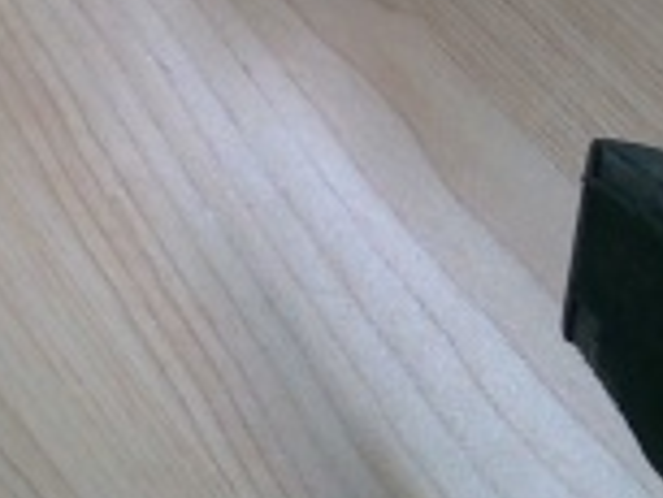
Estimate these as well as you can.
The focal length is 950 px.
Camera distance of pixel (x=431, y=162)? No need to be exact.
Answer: 8 inches.
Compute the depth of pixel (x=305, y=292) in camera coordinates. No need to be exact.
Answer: About 7 inches from the camera.
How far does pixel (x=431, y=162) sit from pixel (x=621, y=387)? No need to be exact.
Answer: Straight line: 4 inches.
